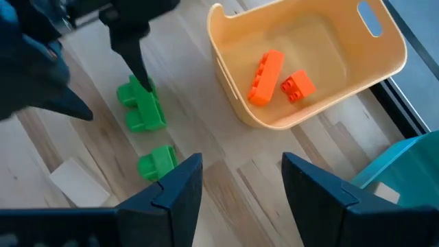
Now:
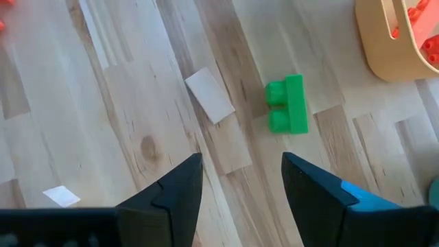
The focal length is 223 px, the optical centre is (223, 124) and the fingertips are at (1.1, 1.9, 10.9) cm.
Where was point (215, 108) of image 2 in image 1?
[87, 197]
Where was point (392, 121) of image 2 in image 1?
[274, 162]
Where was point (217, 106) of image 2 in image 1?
[90, 196]
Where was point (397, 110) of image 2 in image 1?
[275, 149]
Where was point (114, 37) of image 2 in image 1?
out of view
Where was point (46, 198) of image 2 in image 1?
out of view
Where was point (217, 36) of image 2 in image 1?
[82, 120]
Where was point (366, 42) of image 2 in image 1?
[229, 97]
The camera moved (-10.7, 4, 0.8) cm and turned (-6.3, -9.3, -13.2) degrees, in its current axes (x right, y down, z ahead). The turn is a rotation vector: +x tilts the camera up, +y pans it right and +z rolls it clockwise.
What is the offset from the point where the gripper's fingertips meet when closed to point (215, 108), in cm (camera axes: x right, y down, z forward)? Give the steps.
Match in image 1: (87, 197)
Lens distortion: small
Corrected for the turn = (87, 197) rotated by (6.3, 9.3, 13.2) degrees = (126, 141)
Shift in x = 126 − 215 = -89 px
Pixels from centre = 126 − 223 = -97 px
Depth = (focal length × move right − pixels from centre × move ahead) / shift = (223 × (-10.7) − (-97) × 0.8) / (-89) = (-2386.1 − (-77.6)) / (-89) = -2308.5 / (-89) = 25.9 cm
Right of the camera = (x − centre x) × depth / focal length = (215 − 223) × 25.9 / 223 = -0.9 cm
Down from the camera = (y − centre y) × depth / focal length = (108 − 124) × 25.9 / 223 = -1.9 cm
From the fingertips = (right, down, depth) − fingertips = (-0.9, -1.9, 25.9) − (1.1, 1.9, 10.9) = (-2.0, -3.8, 15.0) cm
Between the fingers? no
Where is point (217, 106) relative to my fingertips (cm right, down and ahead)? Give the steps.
Match in image 1: (90, 196)
Lens distortion: small
Corrected for the turn = (90, 196) rotated by (6.3, 9.3, 13.2) degrees = (128, 140)
Shift in x = 128 − 217 = -89 px
Pixels from centre = 128 − 223 = -95 px
Depth = (focal length × move right − pixels from centre × move ahead) / shift = (223 × (-10.7) − (-95) × 0.8) / (-89) = (-2386.1 − (-76)) / (-89) = -2310.1 / (-89) = 26.0 cm
Right of the camera = (x − centre x) × depth / focal length = (217 − 223) × 26.0 / 223 = -0.7 cm
Down from the camera = (y − centre y) × depth / focal length = (106 − 124) × 26.0 / 223 = -2.1 cm
From the fingertips = (right, down, depth) − fingertips = (-0.7, -2.1, 26.0) − (1.1, 1.9, 10.9) = (-1.8, -4.0, 15.1) cm
Between the fingers? no
